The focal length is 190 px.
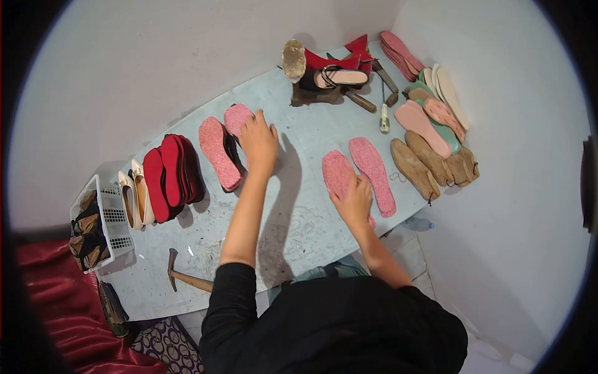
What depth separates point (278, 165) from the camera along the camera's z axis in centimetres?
57.2

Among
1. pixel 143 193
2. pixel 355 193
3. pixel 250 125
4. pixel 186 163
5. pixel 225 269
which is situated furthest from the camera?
pixel 143 193

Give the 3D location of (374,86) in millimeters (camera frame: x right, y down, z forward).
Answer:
(260, -362, 604)

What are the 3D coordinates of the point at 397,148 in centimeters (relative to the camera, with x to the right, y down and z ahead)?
(29.4, -11.4, 54.3)

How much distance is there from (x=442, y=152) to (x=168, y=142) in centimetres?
89.3

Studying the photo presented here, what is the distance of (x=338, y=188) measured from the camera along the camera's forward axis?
0.53 metres

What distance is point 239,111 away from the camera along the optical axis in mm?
538

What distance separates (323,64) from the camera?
1.815ft

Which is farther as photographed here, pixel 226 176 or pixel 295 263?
pixel 295 263

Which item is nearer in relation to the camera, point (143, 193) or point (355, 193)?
point (355, 193)

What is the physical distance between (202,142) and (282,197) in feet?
0.96

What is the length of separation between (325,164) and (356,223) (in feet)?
0.65

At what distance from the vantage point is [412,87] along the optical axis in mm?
527

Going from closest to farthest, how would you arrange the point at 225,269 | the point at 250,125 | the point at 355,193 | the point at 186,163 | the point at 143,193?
1. the point at 225,269
2. the point at 250,125
3. the point at 355,193
4. the point at 186,163
5. the point at 143,193

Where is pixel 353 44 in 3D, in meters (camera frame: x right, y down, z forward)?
(0.204, -0.572, 0.609)

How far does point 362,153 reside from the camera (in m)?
0.56

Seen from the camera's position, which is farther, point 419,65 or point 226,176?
point 419,65

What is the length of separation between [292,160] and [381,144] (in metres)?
0.29

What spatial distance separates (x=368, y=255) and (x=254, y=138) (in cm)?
34.5

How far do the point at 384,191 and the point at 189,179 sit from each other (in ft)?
1.88

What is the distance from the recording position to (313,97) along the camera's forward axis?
572mm

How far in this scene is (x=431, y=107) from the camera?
0.50 metres

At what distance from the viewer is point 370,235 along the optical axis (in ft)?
1.29
